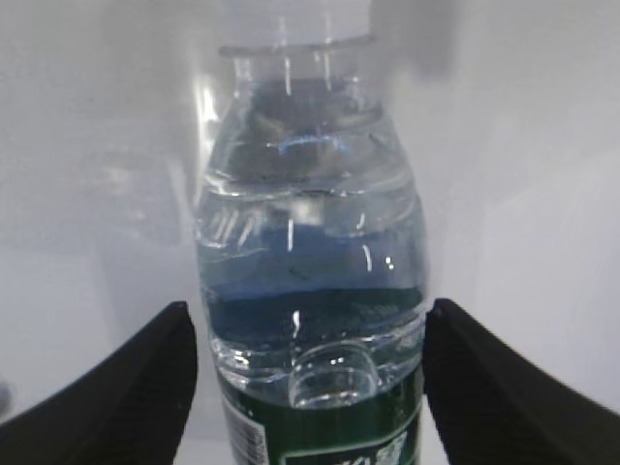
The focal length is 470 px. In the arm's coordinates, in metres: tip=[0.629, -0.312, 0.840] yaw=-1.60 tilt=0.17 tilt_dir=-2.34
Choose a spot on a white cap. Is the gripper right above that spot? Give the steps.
White cap: pixel (255, 23)
Spot straight below the gripper: (308, 314)
Gap right in the picture ≈ -0.009 m
Gap up in the picture ≈ 0.062 m
Picture right, in the arm's axes = (cos(yaw), sin(yaw)) = (cos(-1.60), sin(-1.60)) = (-0.029, -1.000)
Picture up, in the arm's axes = (-sin(yaw), cos(yaw)) = (1.000, -0.029)
Move = gap right * picture right + gap up * picture up = -0.009 * (-0.029, -1.000) + 0.062 * (1.000, -0.029) = (0.062, 0.007) m
Target = tip + move = (0.629, -0.312) + (0.062, 0.007) = (0.691, -0.305) m
Length of the move = sqrt(0.062^2 + 0.007^2) = 0.062 m
Lined up (within 0.02 m)? 0.062 >= 0.02, so no
